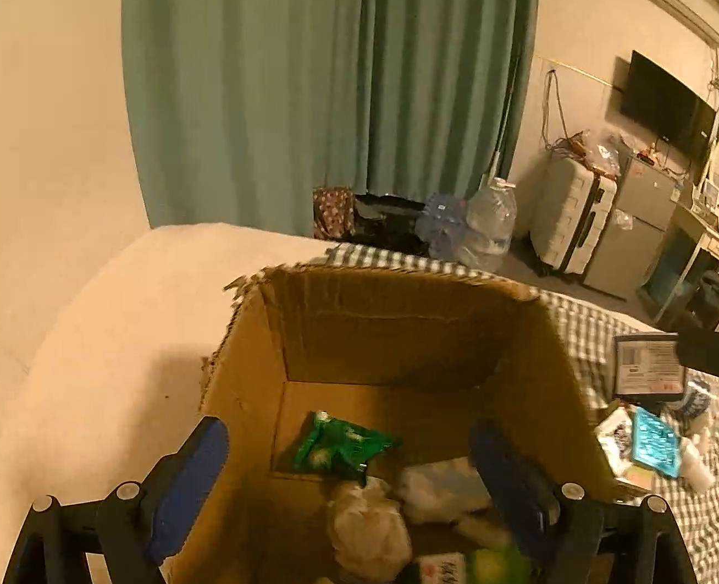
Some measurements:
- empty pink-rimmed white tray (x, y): no empty pink-rimmed white tray in view
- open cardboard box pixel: x=396, y=338
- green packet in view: yep
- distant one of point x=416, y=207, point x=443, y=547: point x=416, y=207
